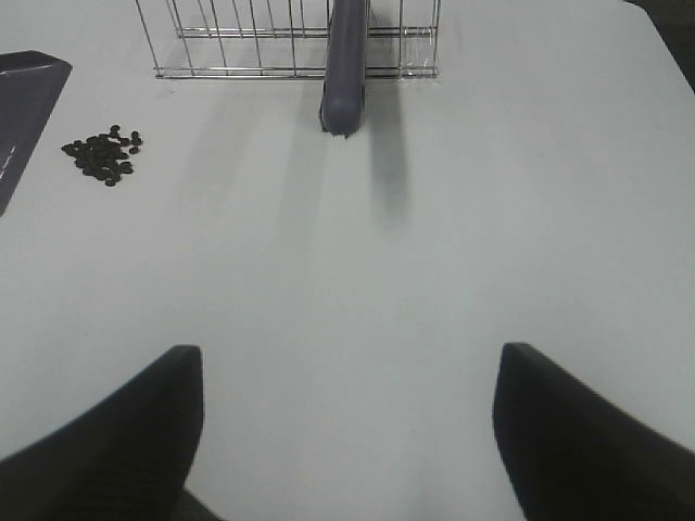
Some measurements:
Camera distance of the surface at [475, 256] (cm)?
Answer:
~42.0 centimetres
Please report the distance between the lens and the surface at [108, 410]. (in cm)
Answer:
~8.7 centimetres
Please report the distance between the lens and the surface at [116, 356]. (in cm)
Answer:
~37.5 centimetres
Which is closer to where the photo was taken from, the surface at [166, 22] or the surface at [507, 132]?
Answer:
the surface at [507, 132]
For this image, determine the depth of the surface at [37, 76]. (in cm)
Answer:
~57.8 centimetres
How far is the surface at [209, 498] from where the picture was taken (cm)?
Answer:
~31.7 centimetres
